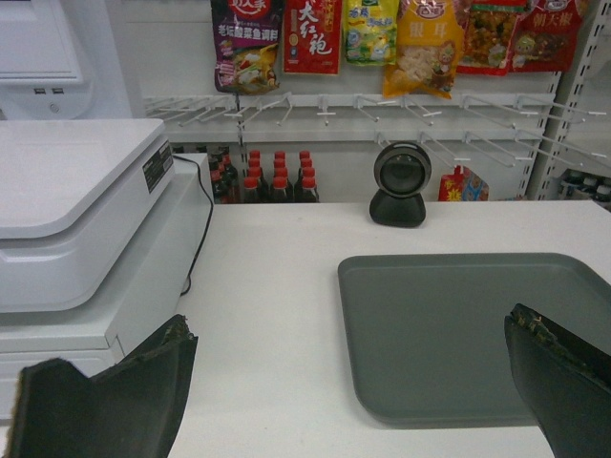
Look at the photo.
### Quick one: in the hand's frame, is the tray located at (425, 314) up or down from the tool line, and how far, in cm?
23.7 down

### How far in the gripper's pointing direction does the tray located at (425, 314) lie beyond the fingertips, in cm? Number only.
26.5

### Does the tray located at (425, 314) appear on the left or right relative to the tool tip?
right

